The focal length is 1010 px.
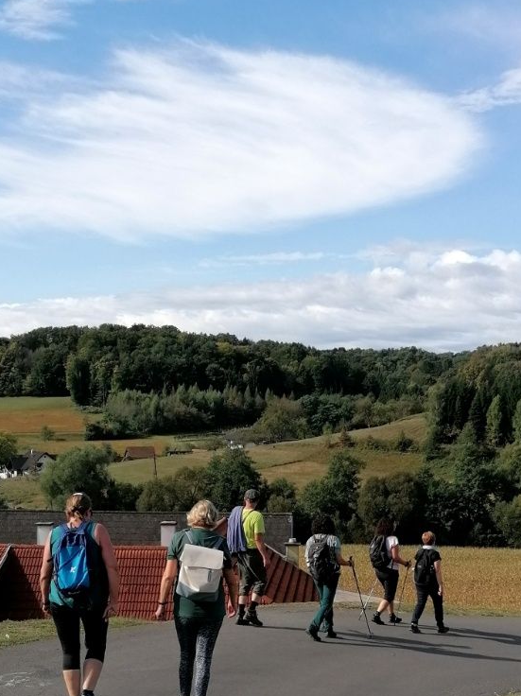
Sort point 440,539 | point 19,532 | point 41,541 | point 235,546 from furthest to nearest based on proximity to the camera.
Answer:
point 440,539
point 19,532
point 41,541
point 235,546

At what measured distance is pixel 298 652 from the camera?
11.6 m

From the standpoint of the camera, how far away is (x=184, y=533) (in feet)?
26.8

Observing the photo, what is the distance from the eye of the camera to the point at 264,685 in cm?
961

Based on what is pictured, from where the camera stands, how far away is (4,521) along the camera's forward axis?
39.6 meters

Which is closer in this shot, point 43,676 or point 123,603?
point 43,676

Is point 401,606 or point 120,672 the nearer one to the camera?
point 120,672

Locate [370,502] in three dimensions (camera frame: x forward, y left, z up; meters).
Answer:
(72.50, -7.88, -11.15)

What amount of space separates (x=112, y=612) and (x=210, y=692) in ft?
5.69

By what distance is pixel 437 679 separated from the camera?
35.0 feet

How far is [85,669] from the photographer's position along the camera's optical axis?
7.81 m

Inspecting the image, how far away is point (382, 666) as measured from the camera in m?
11.3

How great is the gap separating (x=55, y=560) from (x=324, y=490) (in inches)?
2652

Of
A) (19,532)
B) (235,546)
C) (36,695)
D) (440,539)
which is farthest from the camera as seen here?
(440,539)

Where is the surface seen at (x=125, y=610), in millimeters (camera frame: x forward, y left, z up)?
(19829, 2691, -5233)

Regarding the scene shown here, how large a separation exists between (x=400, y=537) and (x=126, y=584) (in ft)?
182

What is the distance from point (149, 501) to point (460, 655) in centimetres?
6058

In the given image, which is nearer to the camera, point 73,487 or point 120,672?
point 120,672

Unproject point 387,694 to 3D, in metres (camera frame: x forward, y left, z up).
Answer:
(9.67, -1.22, -3.35)

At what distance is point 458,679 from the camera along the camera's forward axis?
10.7 metres

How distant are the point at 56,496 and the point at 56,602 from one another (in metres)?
70.6

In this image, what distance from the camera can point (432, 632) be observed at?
48.5 feet

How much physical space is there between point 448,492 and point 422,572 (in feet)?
200
